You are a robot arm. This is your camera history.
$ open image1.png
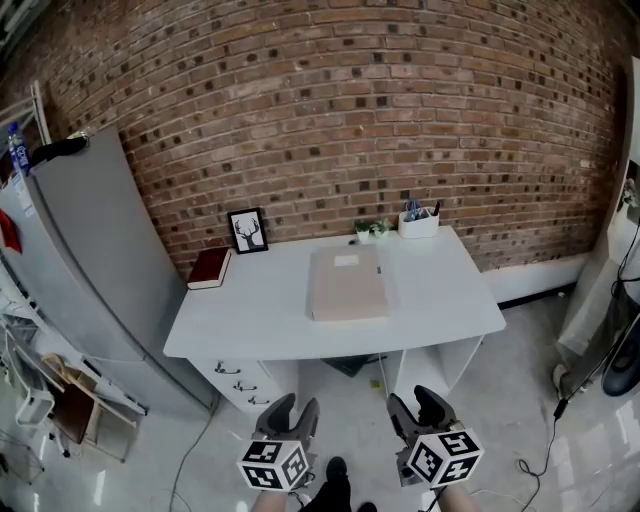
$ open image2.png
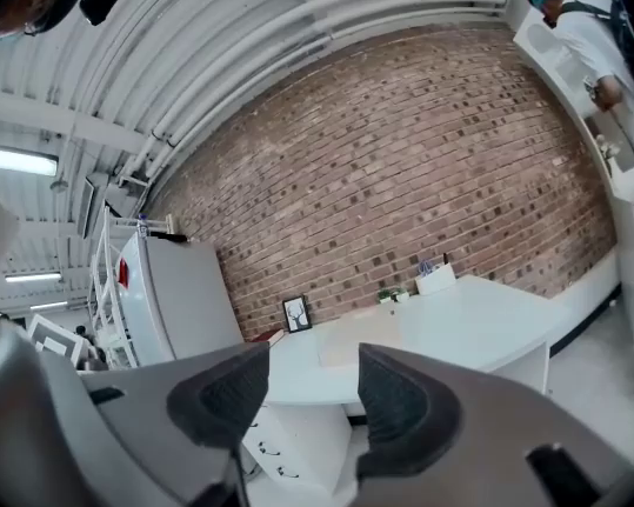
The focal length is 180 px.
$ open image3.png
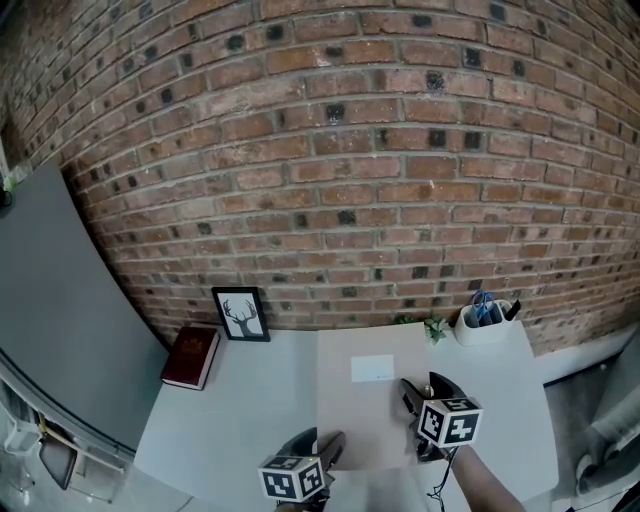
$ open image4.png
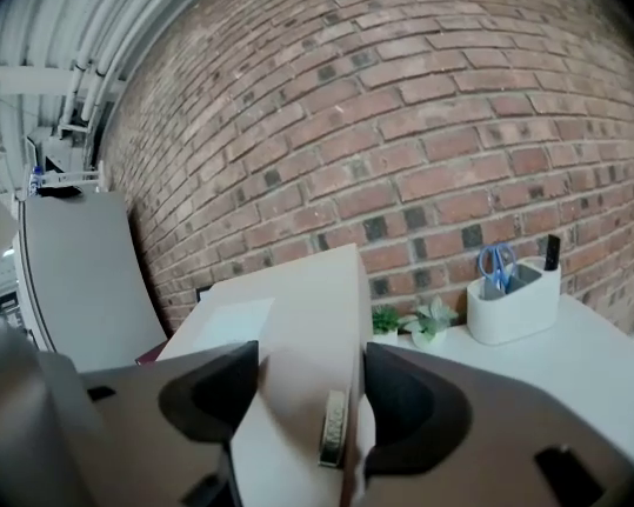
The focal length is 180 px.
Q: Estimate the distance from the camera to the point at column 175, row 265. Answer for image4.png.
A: 60.3 centimeters.
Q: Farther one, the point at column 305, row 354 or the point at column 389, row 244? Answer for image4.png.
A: The point at column 389, row 244.
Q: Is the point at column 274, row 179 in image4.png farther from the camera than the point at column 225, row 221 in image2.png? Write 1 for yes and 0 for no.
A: 0
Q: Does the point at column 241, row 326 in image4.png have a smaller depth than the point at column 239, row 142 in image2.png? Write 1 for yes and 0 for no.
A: 1
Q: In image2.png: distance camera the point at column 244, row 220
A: 119.5 centimeters.
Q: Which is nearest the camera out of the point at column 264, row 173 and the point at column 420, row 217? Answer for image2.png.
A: The point at column 420, row 217.
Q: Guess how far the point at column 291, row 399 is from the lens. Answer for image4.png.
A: 7.6 centimeters.
